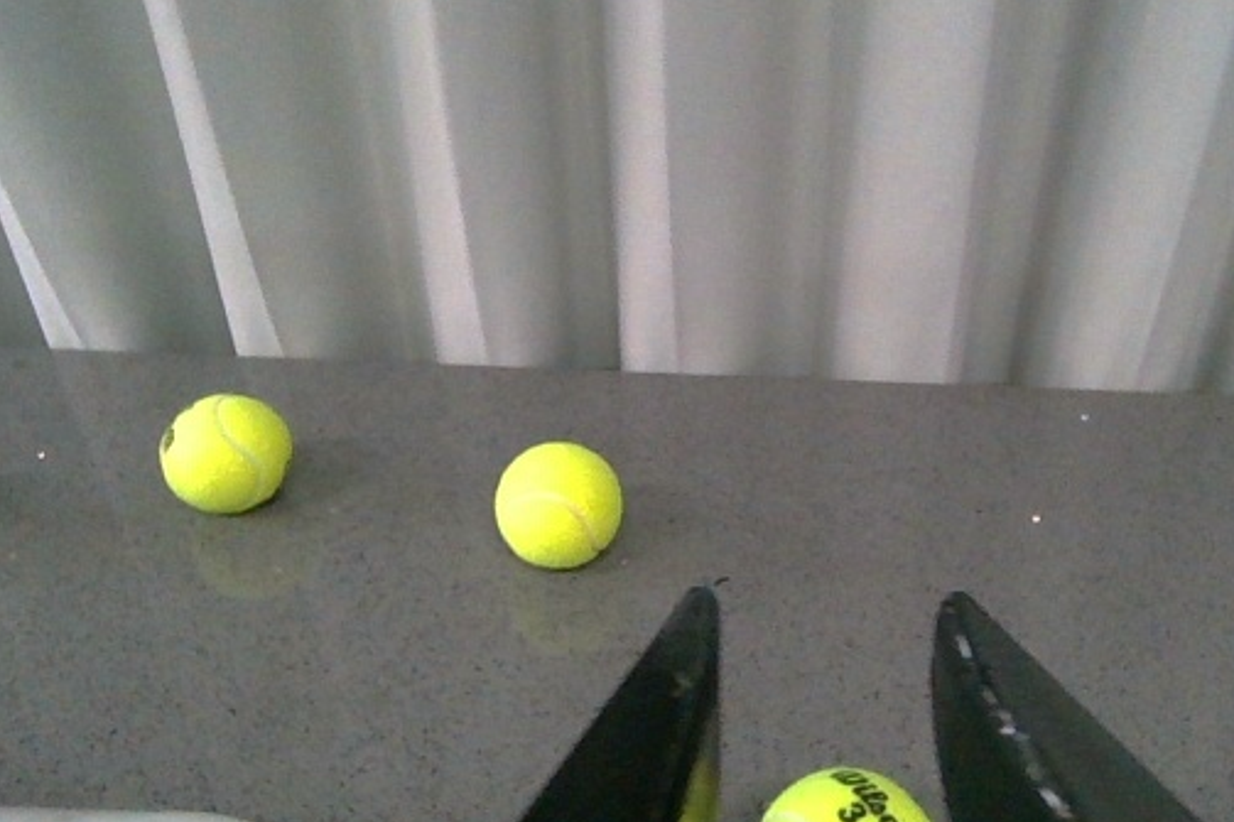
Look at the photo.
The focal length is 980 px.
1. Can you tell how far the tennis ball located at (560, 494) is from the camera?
50.3 cm
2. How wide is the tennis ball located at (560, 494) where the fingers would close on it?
6.5 cm
